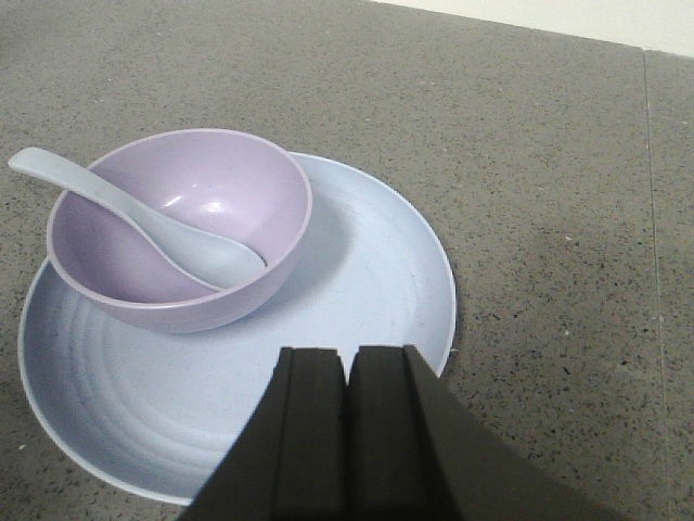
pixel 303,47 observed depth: 51.9 centimetres
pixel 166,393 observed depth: 26.9 centimetres
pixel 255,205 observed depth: 33.4 centimetres
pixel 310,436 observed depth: 7.7 centimetres
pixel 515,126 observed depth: 43.9 centimetres
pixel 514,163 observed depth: 40.7 centimetres
